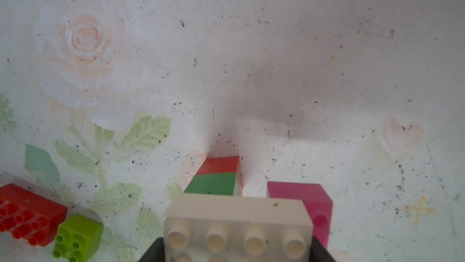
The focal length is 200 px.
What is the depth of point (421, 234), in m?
0.186
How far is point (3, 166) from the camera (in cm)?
20.8
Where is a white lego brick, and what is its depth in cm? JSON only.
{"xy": [237, 241], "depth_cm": 8.1}
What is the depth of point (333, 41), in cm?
16.5
